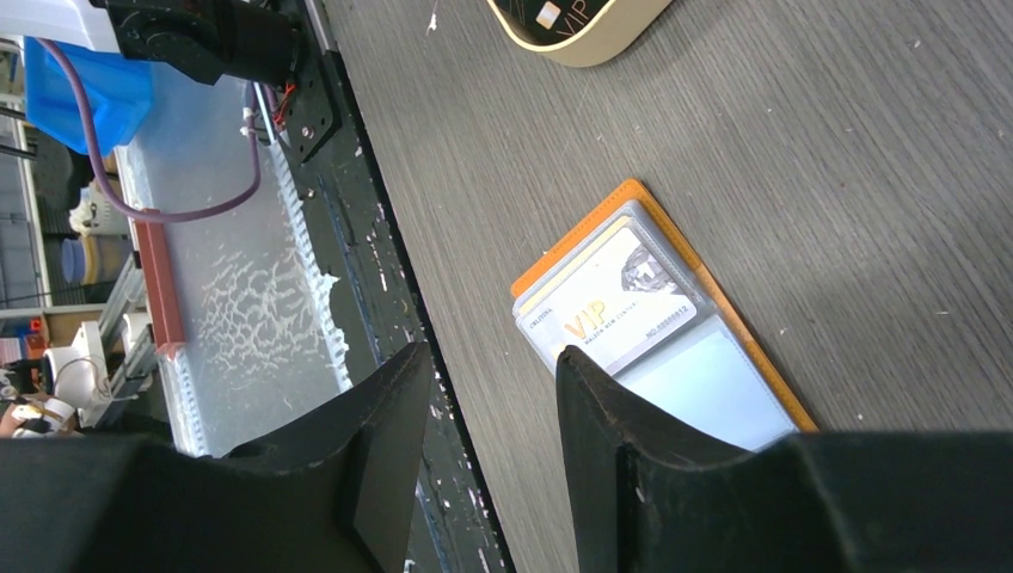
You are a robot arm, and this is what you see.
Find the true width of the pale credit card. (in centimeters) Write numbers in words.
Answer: Six centimetres.
